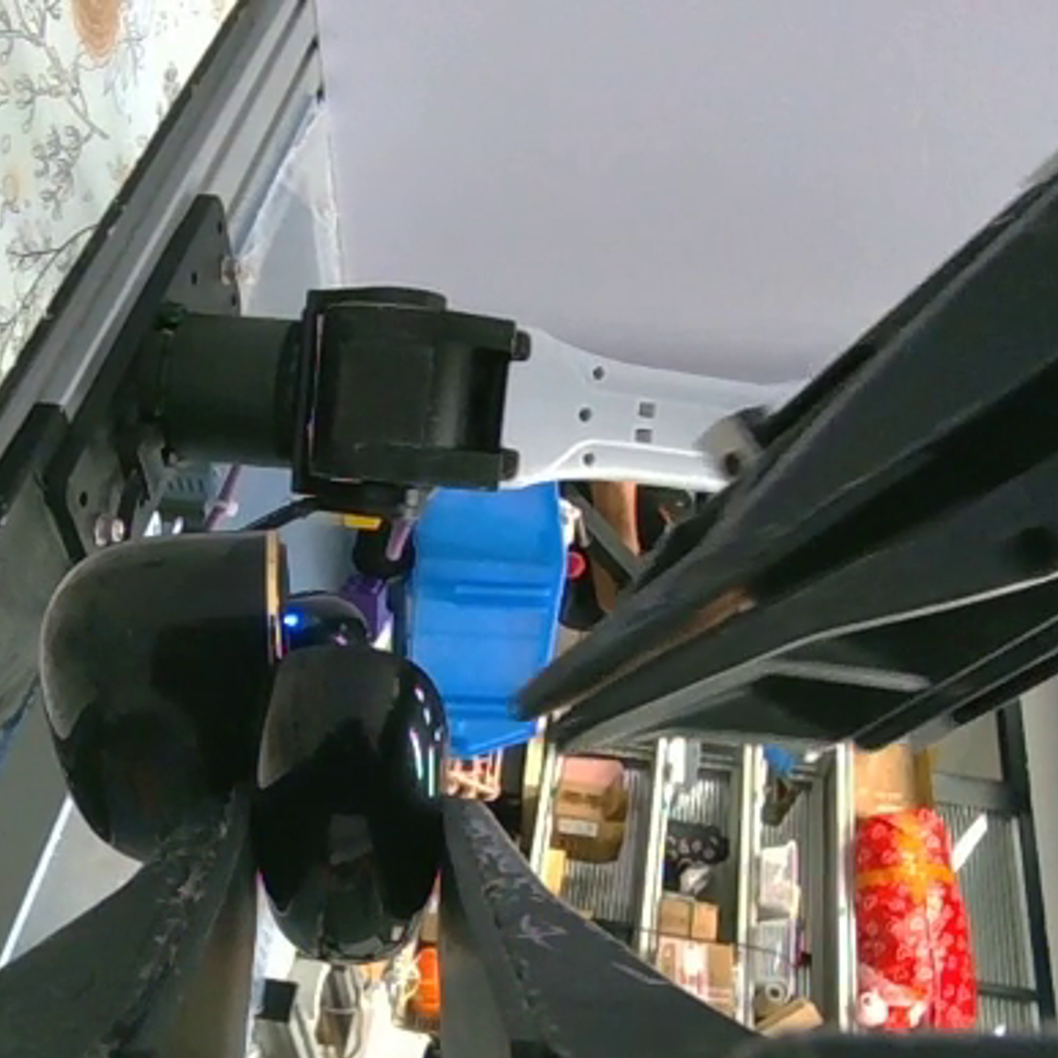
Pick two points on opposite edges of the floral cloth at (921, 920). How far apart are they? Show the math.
Actual span ≈ 36.3 cm
Edge pixels: (856, 922), (966, 919)
Apparent span = √((966 − 856)² + (922 − 919)²) = 110 px
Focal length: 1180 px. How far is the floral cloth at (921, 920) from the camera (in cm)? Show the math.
Depth = focal length × actual span ÷ apparent span = 1180 × 36.3 ÷ 110 = 389.4 cm
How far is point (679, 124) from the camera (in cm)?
68.8
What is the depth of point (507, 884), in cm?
10.9
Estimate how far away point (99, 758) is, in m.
0.138
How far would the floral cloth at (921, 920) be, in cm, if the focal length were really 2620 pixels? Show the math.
Depth = focal length × actual span ÷ apparent span = 2620 × 36.3 ÷ 110 = 864.6 cm
